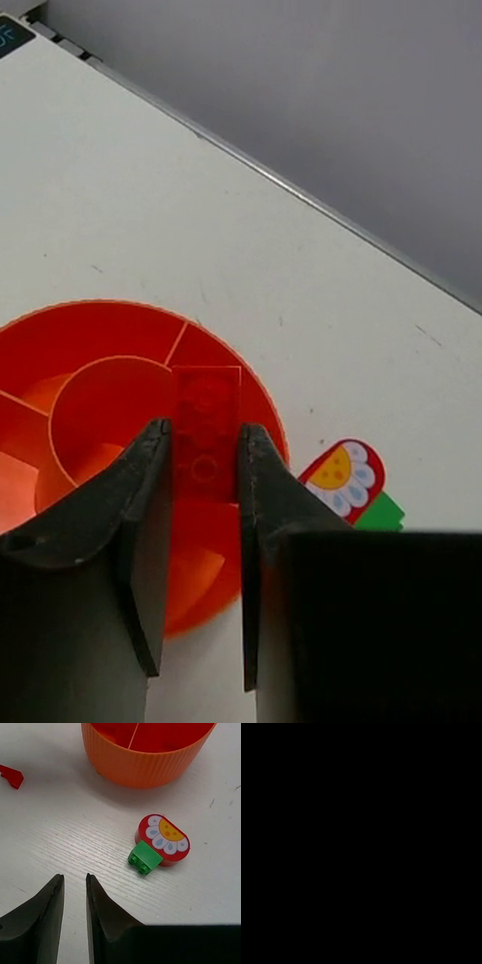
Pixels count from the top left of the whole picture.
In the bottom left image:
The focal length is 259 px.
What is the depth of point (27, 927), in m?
0.075
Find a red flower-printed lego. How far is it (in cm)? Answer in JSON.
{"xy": [163, 838], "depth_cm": 28.9}
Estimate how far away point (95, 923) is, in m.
0.084
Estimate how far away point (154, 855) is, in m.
0.285
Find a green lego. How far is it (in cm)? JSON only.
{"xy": [145, 858], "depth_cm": 28.5}
